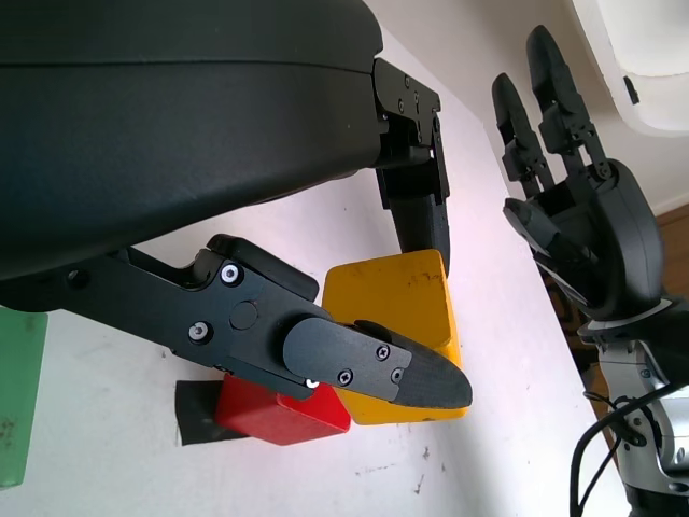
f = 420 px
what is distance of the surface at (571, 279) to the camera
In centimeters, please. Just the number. 26.7
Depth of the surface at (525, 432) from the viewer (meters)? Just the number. 0.391
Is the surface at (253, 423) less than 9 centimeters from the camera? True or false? false
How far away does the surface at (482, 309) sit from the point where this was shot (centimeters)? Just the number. 43.3
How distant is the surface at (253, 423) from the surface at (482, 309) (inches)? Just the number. 12.2
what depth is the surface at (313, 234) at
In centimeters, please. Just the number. 29.4
